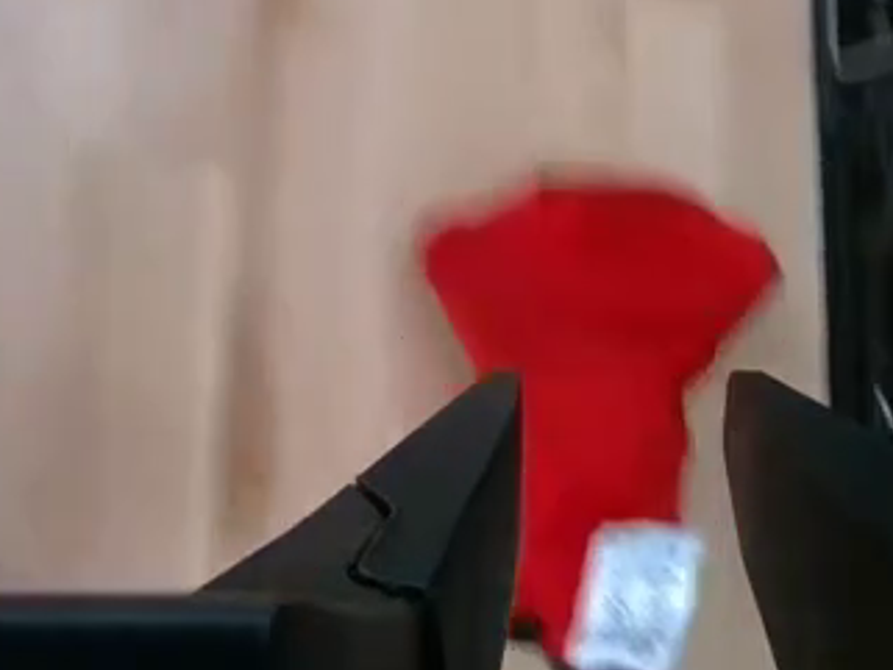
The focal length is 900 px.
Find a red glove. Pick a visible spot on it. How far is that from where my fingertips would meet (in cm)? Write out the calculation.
Where the fingertips would meet: pixel (627, 426), depth ≈ 11.0 cm
Red glove: pixel (596, 284), depth ≈ 25.1 cm
Forward = object depth - fingertip depth = 25.1 - 11.0 = 14.1 cm
Right of the fingertips ≈ 0.5 cm
Down from the fingertips ≈ -1.5 cm
Total distance = √(forward² + right² + down²) = √(14.1² + 0.5² + (-1.5)²) = 14.2 cm
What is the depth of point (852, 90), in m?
0.394
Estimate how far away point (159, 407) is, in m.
0.236
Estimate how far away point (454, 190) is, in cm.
29.2
